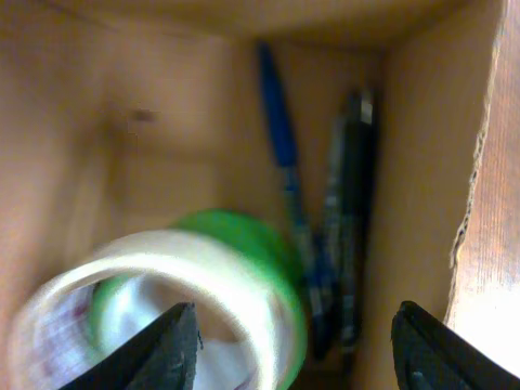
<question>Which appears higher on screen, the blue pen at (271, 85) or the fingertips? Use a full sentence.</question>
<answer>In the photo, the blue pen at (271, 85) appears higher than the fingertips.</answer>
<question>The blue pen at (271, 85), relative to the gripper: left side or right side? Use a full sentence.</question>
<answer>The blue pen at (271, 85) lies to the gripper's left.</answer>
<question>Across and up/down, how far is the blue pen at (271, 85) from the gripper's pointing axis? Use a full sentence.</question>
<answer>The in-plane displacement from the gripper axis to the blue pen at (271, 85) amounts to 14 millimeters to the left and 46 millimeters up.</answer>
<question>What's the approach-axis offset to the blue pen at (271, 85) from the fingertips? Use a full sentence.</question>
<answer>The along-axis distance from the fingertips to the blue pen at (271, 85) works out to 105 millimeters.</answer>
